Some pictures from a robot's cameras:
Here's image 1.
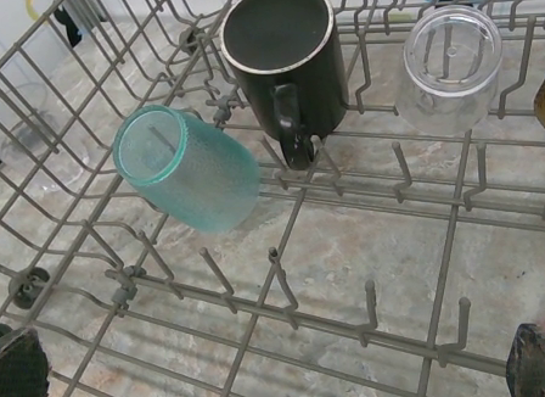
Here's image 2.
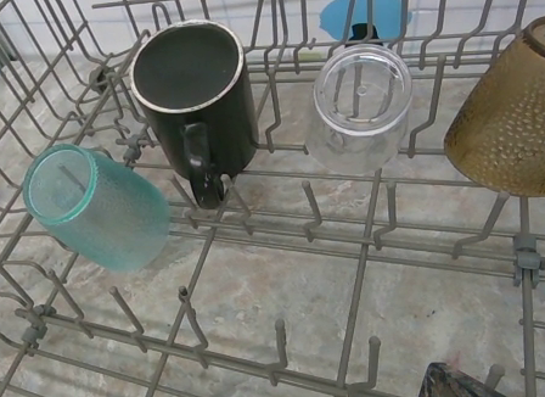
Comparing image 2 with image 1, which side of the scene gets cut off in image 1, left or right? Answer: right
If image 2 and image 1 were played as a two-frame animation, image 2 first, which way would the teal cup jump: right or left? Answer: right
